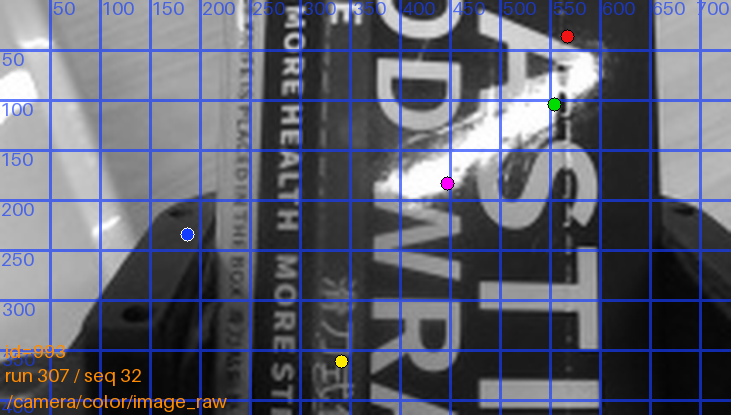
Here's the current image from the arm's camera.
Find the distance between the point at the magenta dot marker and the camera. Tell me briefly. Its depth is about 90 mm.
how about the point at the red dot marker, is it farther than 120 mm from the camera nope
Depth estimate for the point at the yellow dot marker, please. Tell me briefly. Roughly 86 mm from the viewpoint.
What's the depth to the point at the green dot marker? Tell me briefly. Estimated at 93 mm.
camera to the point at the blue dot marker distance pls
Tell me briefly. I'd say 87 mm.
